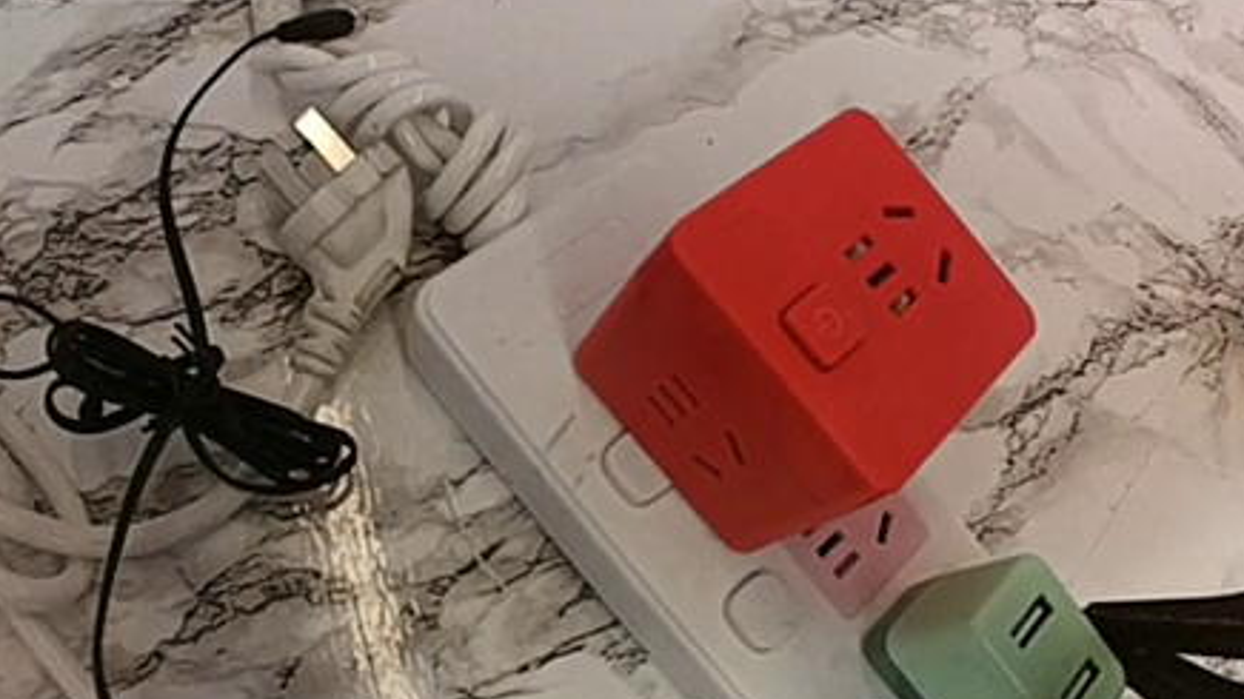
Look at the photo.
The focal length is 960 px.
<question>In photo terms, if a rope tied to the red cube adapter is pulled leftwards, does the red cube adapter move away from the centre or toward the centre?</question>
<answer>Toward the centre.</answer>
<question>With pixel x increasing to the right, is the image centre's x minus the red cube adapter's x-coordinate negative or positive?</question>
<answer>Negative.</answer>
